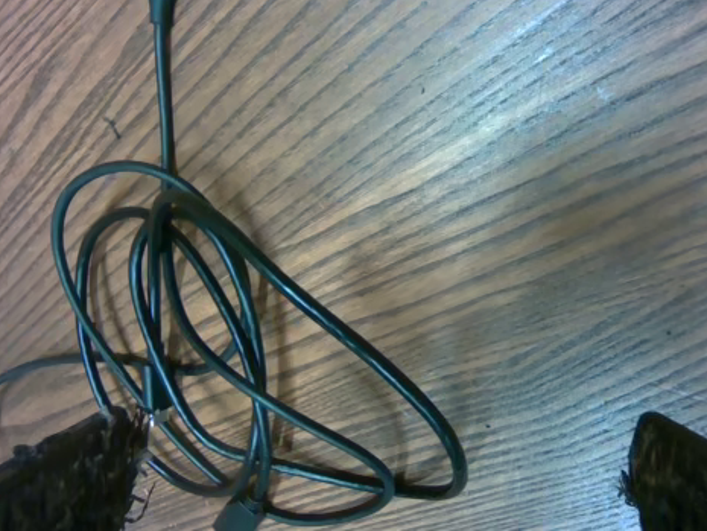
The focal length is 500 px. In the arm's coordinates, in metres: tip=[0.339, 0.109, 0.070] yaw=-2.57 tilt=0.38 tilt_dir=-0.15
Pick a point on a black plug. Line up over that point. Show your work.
Black plug: pixel (161, 12)
Going straight down, the gripper lands at: (461, 316)
Gap right in the image ≈ -0.116 m
Gap up in the image ≈ 0.109 m
Image right, in the arm's axes = (cos(yaw), sin(yaw)) = (cos(-2.57), sin(-2.57)) = (-0.841, -0.541)
Image up, in the arm's axes = (-sin(yaw), cos(yaw)) = (0.541, -0.841)
Move = gap right × image right + gap up × image up = -0.116 × (-0.841, -0.541) + 0.109 × (0.541, -0.841) = (0.157, -0.029) m
Target = tip + move = (0.339, 0.109) + (0.157, -0.029) = (0.496, 0.080) m
Distance to move = √(0.157² + (-0.029)²) = 0.160 m
Lined up already (within 0.02 m)? 0.160 ≥ 0.02, so no
